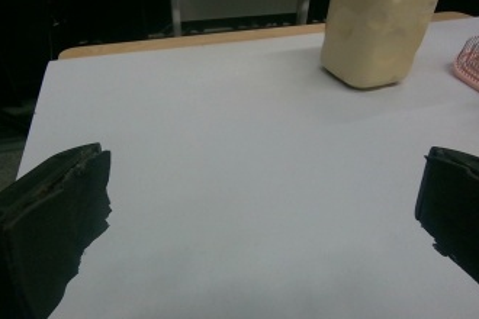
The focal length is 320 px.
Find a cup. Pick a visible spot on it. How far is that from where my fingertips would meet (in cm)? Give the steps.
Where the fingertips would meet: at (259, 166), depth ~ 11.4 cm
Cup: at (379, 26), depth ~ 30.0 cm
Forward = object depth - fingertip depth = 30.0 - 11.4 = 18.6 cm
Right of the fingertips ~ 13.2 cm
Down from the fingertips ~ -12.1 cm
Distance = sqrt(forward**2 + right**2 + down**2) = sqrt(18.6**2 + 13.2**2 + (-12.1)**2) = 25.8 cm
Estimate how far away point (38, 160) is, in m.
0.248
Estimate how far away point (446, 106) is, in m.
0.327
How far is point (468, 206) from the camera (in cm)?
7.2
